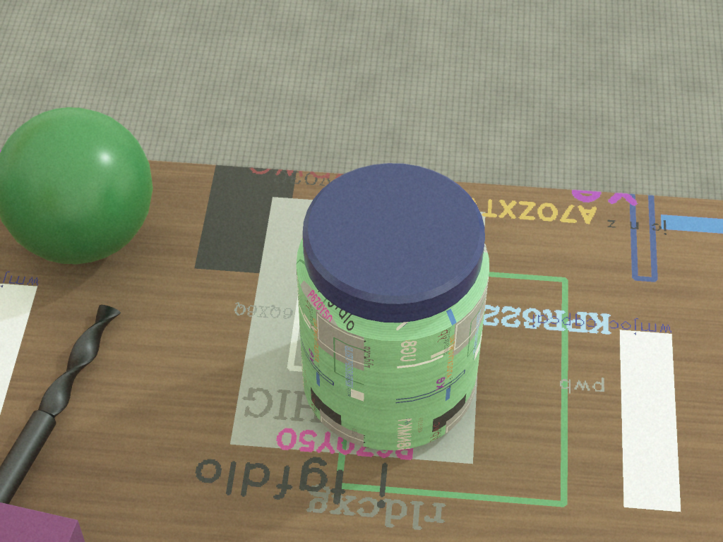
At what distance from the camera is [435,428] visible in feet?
1.825

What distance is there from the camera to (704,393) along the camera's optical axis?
1.916 feet

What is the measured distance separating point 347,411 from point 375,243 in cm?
7.7

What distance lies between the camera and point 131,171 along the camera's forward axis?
1.937ft

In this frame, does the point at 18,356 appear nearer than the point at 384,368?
No

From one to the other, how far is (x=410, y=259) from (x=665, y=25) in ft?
5.560

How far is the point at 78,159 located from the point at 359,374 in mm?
151

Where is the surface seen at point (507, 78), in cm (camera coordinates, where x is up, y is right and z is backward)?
(27.4, 20.8, -203.0)

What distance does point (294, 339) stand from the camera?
0.600 metres

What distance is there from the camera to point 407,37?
6.829 ft

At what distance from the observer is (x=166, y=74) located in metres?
2.034

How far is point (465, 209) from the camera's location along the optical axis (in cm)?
51.2

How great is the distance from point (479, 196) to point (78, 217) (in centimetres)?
18.3

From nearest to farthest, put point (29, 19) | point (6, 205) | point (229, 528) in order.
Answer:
1. point (229, 528)
2. point (6, 205)
3. point (29, 19)

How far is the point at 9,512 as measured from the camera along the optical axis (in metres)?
0.486

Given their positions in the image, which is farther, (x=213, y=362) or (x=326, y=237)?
(x=213, y=362)

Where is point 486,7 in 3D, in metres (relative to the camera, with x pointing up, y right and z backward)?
(0.393, 0.186, -2.122)
